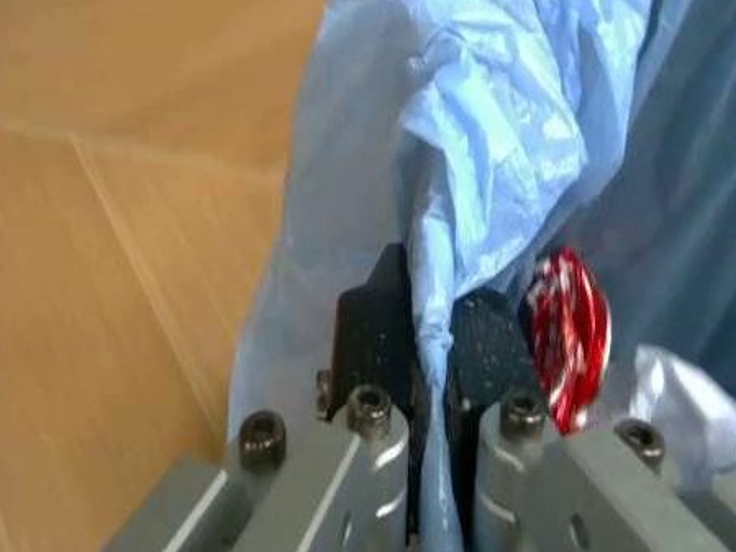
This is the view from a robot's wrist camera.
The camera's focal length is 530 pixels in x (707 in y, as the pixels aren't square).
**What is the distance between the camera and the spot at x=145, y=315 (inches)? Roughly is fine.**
17 inches

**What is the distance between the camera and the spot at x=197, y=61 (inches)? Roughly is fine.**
23 inches

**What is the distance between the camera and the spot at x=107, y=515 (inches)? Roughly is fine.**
15 inches

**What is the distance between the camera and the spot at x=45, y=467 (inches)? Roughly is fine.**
15 inches

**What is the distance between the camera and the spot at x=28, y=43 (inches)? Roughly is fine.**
22 inches

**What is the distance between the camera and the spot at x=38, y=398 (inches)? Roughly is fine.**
16 inches

